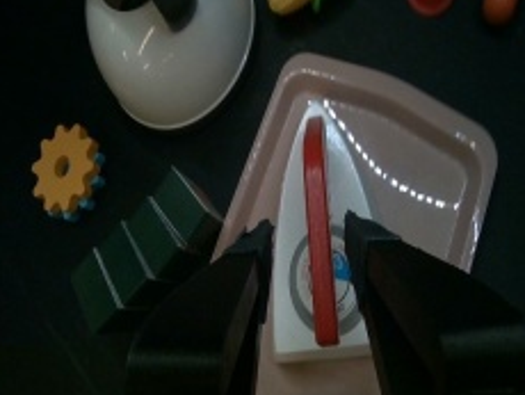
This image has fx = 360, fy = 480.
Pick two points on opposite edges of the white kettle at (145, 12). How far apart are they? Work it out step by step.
Physical size ≈ 10.8 cm
Edges: (88, 18), (252, 1)
Size in the image = sqrt((252 - 88)^2 + (18 - 1)^2) = 165 px
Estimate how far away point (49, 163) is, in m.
0.27
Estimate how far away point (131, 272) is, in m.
0.22
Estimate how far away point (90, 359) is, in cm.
24.9
